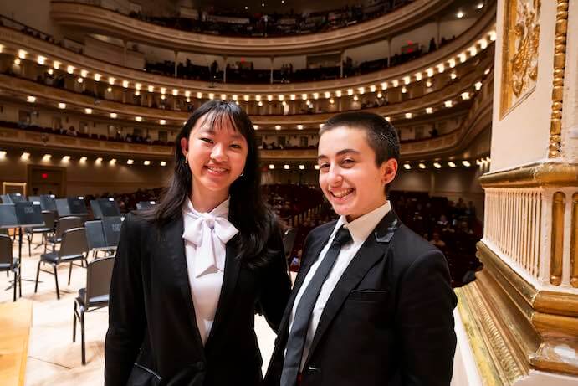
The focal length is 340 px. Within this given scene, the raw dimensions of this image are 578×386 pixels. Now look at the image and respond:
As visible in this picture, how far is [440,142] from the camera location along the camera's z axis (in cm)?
1662

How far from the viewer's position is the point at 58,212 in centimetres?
865

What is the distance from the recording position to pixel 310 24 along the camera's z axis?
26812 mm

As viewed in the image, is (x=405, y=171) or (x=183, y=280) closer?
(x=183, y=280)

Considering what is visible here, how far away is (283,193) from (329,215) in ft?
20.7

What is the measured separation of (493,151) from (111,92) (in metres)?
24.6

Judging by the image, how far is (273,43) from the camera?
2420cm

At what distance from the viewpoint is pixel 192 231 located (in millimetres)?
1413

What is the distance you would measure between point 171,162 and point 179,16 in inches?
1216

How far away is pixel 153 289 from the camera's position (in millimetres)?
1334

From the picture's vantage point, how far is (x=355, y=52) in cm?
2509

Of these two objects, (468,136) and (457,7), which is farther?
(457,7)

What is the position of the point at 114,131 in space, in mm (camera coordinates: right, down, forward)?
(-11472, -4007, 22547)

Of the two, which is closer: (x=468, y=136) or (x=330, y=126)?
(x=330, y=126)

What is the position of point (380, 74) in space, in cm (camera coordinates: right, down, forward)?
(544, -703, 2048)

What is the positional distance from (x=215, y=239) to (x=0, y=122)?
65.1 feet

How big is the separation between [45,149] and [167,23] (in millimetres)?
12799

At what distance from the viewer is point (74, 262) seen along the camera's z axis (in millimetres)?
7211

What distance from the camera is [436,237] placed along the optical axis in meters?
6.34

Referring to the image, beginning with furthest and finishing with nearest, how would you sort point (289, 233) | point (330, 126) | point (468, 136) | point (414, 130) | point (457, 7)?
point (414, 130) > point (457, 7) > point (468, 136) > point (289, 233) > point (330, 126)

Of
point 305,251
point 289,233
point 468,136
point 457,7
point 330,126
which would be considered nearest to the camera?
point 330,126

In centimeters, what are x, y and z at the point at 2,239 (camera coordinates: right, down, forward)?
(-342, 55, 410)

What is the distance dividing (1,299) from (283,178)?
22599 mm
